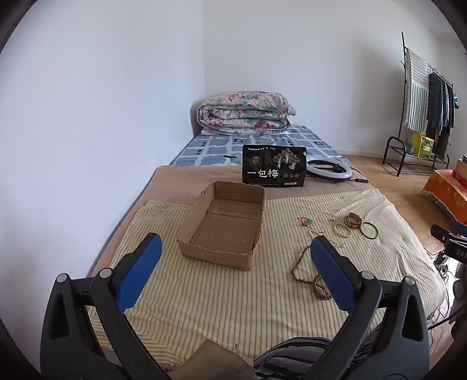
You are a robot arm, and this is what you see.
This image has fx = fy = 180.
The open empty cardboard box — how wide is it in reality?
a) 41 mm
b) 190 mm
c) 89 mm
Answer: b)
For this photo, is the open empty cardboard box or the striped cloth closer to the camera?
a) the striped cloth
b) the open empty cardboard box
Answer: a)
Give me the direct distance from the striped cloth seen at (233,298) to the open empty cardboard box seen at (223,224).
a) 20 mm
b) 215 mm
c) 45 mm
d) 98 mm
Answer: b)
